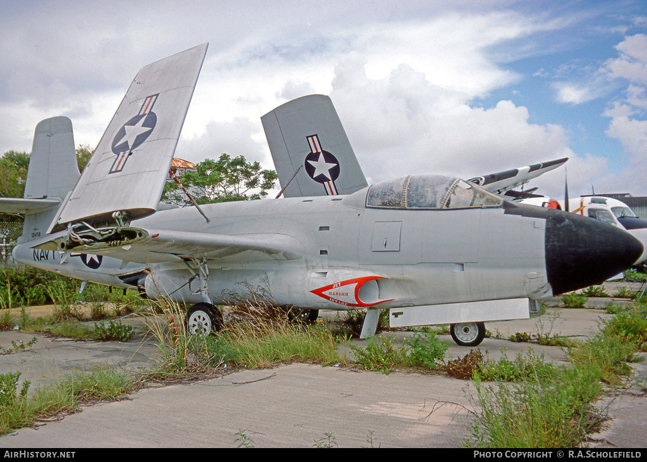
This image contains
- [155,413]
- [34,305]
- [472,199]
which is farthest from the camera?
[34,305]

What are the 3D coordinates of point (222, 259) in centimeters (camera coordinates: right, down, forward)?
(-185, 52, 821)

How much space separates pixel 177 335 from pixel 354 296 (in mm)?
2576

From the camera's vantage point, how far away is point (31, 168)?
422 inches

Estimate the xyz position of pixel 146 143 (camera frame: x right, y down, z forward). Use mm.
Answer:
(-2262, -1125, 5766)

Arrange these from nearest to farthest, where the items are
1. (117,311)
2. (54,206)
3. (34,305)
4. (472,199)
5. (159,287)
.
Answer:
1. (472,199)
2. (159,287)
3. (54,206)
4. (117,311)
5. (34,305)

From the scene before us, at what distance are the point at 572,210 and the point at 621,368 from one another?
484 inches

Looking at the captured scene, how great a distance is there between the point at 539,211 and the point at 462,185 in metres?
1.15

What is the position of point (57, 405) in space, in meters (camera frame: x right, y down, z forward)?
(-2.40, 1.57, 4.05)

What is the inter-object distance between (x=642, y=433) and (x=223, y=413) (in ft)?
10.6

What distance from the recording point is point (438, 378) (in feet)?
17.1

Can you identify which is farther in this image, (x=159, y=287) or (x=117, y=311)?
(x=117, y=311)

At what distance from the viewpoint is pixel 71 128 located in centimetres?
1084

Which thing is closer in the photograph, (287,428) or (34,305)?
(287,428)

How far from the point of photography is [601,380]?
4.86m

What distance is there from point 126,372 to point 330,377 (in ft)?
8.01

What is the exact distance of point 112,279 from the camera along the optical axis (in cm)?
1020

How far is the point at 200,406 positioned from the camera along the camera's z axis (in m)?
4.17

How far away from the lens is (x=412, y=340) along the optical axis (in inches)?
245

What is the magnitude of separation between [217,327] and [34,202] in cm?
544

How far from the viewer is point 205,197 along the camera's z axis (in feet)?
71.1

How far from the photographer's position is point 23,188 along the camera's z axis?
2214 cm

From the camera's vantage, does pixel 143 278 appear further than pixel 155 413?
Yes
